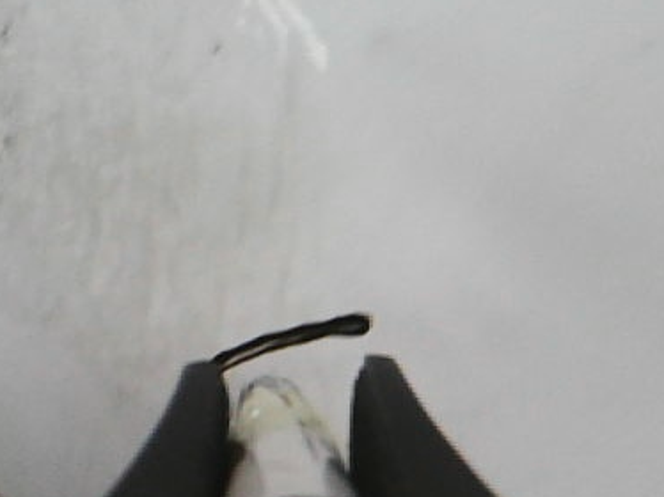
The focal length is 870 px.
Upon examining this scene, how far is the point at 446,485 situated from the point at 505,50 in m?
0.12

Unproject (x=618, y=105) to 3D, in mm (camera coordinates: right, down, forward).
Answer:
(56, -28, 172)

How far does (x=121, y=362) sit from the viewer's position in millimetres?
218

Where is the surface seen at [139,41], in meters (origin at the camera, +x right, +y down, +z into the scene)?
(-0.051, -0.054, 0.223)

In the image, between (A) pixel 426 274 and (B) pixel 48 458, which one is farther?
(B) pixel 48 458

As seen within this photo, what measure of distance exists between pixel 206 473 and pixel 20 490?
16.3 cm

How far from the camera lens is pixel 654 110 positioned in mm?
170

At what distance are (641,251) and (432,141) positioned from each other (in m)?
0.05

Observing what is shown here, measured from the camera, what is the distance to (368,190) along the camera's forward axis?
19.4 cm

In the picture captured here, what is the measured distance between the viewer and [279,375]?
201mm

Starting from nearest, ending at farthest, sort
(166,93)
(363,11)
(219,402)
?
1. (219,402)
2. (363,11)
3. (166,93)

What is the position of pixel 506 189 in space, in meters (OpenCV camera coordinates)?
(0.036, -0.012, 0.181)

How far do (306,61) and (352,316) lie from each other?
0.06m

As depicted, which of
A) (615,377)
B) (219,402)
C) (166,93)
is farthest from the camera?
(166,93)

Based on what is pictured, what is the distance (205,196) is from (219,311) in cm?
2.8

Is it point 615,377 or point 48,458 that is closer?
point 615,377

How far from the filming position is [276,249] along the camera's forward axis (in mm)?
203

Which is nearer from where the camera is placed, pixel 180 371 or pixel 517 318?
pixel 517 318

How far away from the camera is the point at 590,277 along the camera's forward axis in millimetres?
173

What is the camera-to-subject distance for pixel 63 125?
231 mm

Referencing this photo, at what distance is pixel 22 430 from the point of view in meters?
0.23

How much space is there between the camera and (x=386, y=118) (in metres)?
0.19

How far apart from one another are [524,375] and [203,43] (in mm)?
110
